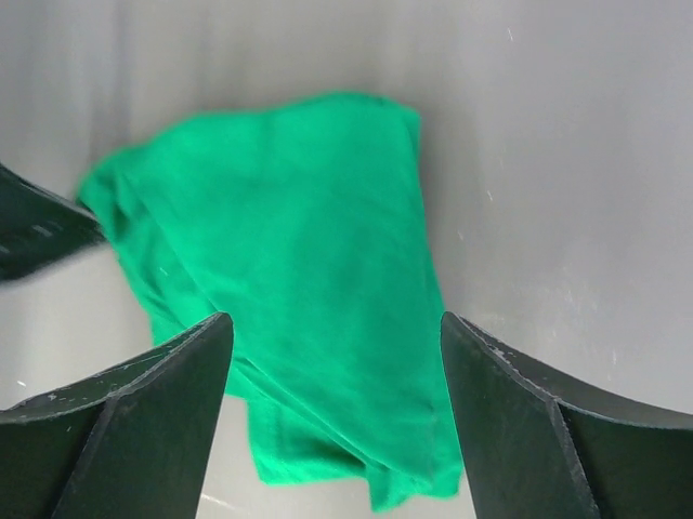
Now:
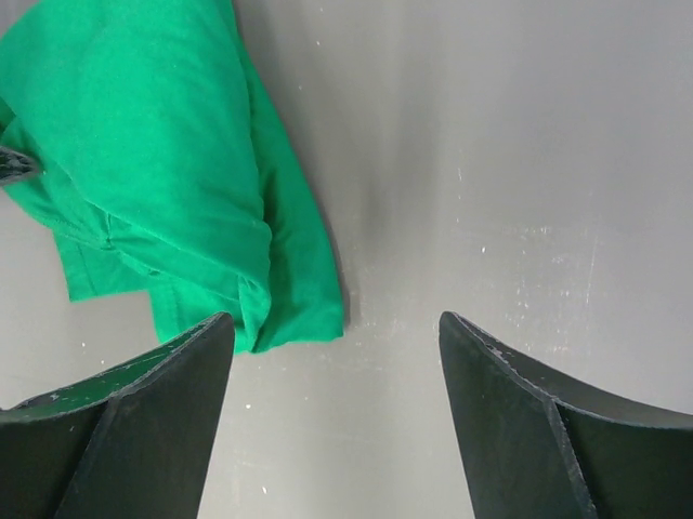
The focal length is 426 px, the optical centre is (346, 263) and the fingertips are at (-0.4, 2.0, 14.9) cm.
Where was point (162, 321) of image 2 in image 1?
[259, 436]
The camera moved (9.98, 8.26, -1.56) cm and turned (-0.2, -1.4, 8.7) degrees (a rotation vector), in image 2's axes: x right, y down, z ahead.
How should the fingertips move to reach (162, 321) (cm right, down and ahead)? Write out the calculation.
Match in image 1: (259, 436)
Lens distortion: small
With the camera's turn undone = (259, 436) rotated by (0.2, 1.4, -8.7) degrees = (297, 444)
Shift in x = 297 − 162 = 135 px
Pixels from centre = 297 − 346 = -49 px
Depth = (focal length × move right − pixels from centre × move ahead) ÷ shift = (426 × 9.98 − (-49) × (-1.56)) ÷ 135 = (4251.48 − 76.44) ÷ 135 = 4175.04 ÷ 135 = 30.9 cm
Right of the camera = (x − centre x) × depth ÷ focal length = (162 − 346) × 30.9 ÷ 426 = -13.3 cm
Down from the camera = (y − centre y) × depth ÷ focal length = (321 − 263) × 30.9 ÷ 426 = 4.2 cm
From the fingertips = (right, down, depth) − fingertips = (-13.3, 4.2, 30.9) − (-0.4, 2.0, 14.9) = (-12.9, 2.2, 16.0) cm
Between the fingers? no
